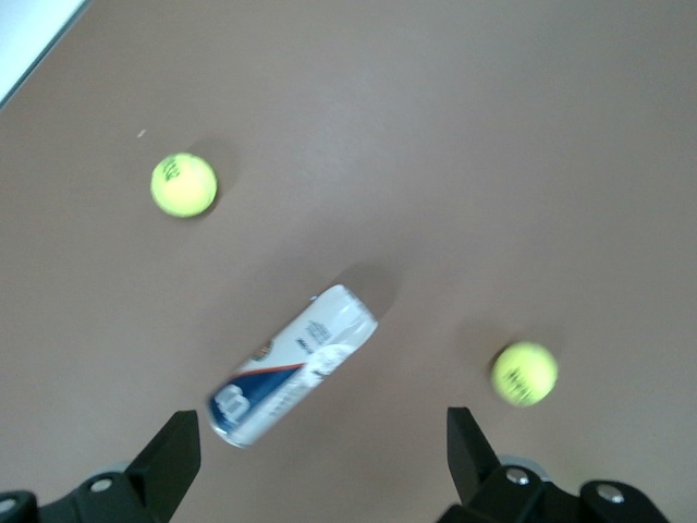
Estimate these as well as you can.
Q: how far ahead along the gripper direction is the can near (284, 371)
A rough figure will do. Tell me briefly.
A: About 12 inches.
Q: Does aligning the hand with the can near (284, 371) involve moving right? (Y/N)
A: N
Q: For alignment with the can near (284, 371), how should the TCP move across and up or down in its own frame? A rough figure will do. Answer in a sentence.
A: The gripper should go 2 inches to the left and 4 inches down.
